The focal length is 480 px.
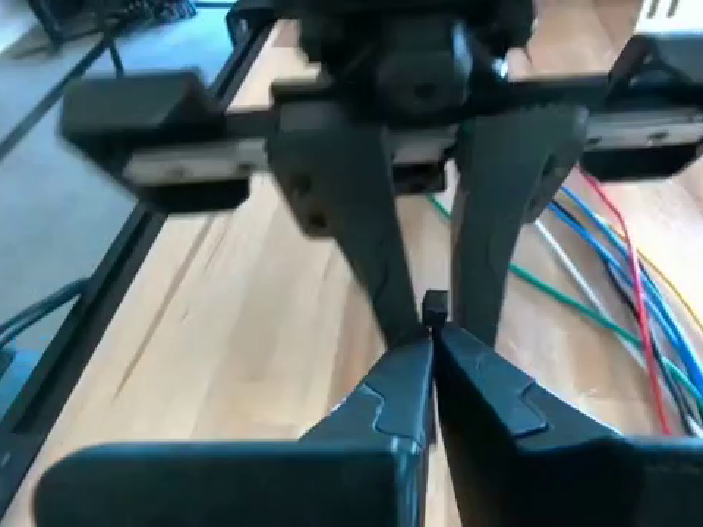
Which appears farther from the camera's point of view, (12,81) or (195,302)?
(12,81)

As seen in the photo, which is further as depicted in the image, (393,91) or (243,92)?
(243,92)

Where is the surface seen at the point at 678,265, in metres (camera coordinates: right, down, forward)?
(0.145, 0.001, 0.196)

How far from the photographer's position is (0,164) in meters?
1.707

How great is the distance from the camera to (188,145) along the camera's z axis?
13.8cm

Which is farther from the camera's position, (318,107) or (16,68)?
(16,68)

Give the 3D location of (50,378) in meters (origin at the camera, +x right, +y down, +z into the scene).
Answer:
(-0.114, 0.044, 0.189)

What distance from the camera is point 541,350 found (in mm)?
177

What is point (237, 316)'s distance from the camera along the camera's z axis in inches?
7.88

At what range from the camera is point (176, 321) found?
0.201 metres

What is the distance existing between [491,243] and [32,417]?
0.565ft

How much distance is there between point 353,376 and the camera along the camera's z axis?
178 mm

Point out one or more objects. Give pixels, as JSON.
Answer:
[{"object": "small dark block", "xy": [434, 306]}]

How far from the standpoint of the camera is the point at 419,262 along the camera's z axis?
20.9cm

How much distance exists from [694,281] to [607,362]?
0.062 meters

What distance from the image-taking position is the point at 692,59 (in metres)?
0.108

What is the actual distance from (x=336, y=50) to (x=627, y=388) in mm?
151

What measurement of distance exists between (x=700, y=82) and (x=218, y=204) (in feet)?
0.486
